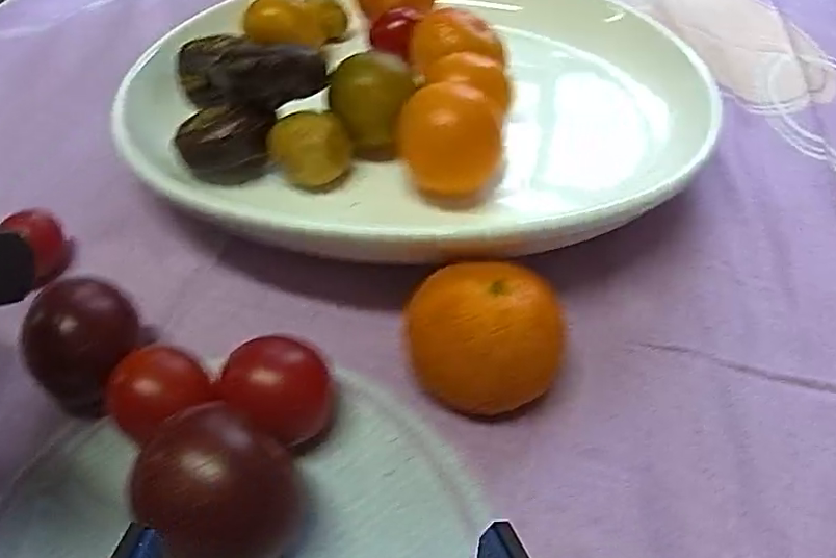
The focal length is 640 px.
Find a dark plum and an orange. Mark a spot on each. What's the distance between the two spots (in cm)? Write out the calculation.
Dark plum: pixel (77, 340), depth ≈ 16.8 cm
Orange: pixel (485, 337), depth ≈ 15.6 cm
Gap across the image ≈ 10.8 cm
Depth gap = 16.8 - 15.6 = 1.2 cm
Distance = √(gap across the image² + depth gap²) = √(10.8² + 1.2²) = 10.9 cm
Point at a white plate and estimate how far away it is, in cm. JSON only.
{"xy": [620, 121], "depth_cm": 24.0}
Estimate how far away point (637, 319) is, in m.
0.188
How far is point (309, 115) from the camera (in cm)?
21.7
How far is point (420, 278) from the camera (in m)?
0.205
